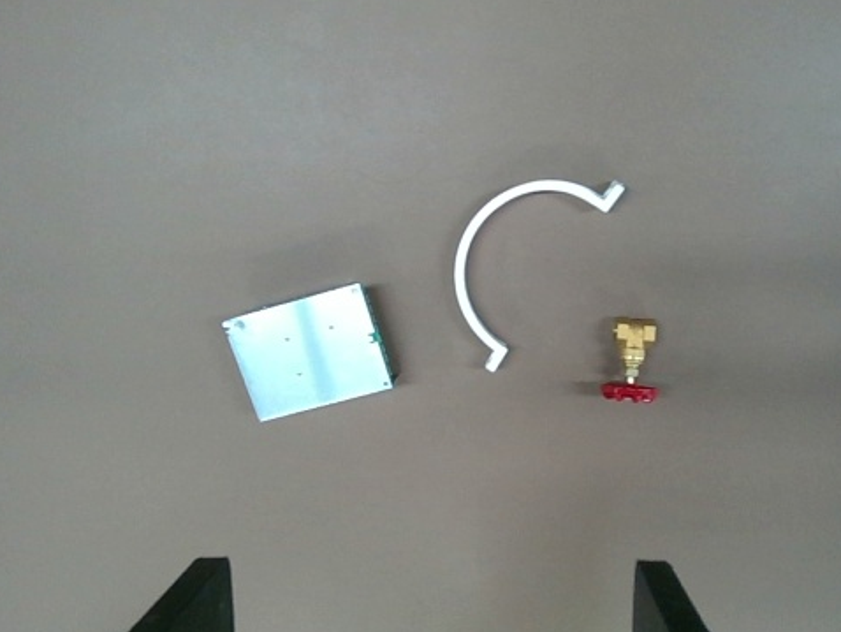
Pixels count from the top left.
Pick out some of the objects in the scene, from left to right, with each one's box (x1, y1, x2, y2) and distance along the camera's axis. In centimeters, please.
1. silver metal box: [223, 283, 394, 421], 60.7 cm
2. white curved plastic part: [454, 180, 626, 371], 57.8 cm

